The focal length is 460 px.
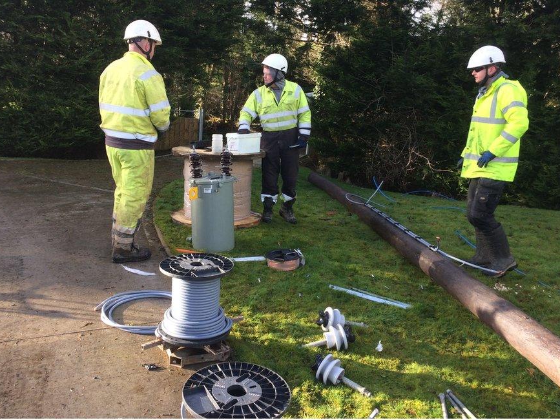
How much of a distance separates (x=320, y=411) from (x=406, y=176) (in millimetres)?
8661

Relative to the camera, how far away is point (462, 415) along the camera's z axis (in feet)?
8.88

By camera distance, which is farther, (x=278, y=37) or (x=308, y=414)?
(x=278, y=37)

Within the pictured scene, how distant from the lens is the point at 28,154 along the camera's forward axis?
10.7 metres

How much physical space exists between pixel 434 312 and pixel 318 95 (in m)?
7.65

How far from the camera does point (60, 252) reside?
16.5ft

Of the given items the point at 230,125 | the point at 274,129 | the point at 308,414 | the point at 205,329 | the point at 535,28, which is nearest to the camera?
the point at 308,414

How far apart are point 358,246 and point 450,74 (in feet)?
18.5

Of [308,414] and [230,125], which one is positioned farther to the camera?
[230,125]

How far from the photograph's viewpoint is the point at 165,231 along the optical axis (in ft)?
19.3

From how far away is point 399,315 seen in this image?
3.96 m

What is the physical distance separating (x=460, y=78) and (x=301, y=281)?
7.01m

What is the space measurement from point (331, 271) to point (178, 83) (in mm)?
10738

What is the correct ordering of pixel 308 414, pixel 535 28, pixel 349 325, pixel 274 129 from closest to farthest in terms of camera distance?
pixel 308 414, pixel 349 325, pixel 274 129, pixel 535 28

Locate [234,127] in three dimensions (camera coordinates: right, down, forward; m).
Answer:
(-1.65, -2.95, 16.33)

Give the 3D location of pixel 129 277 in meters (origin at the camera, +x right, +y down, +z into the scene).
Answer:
(-1.49, 0.67, 4.49)

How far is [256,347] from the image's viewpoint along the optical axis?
3307mm

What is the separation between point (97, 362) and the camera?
9.95 ft

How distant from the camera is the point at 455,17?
9.99 meters

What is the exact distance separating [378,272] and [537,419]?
2.38 metres

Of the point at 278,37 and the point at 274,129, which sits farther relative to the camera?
the point at 278,37

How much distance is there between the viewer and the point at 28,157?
10.7 metres

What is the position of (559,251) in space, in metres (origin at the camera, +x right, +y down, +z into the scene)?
(3.72, 0.55, 6.19)
